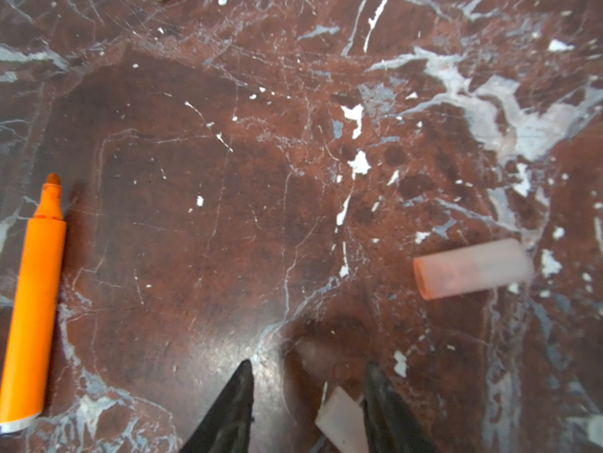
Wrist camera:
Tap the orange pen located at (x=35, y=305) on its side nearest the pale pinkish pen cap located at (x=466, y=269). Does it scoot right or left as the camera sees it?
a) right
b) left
b) left

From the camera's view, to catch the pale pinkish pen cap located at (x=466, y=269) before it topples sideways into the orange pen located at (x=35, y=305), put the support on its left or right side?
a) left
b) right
a) left

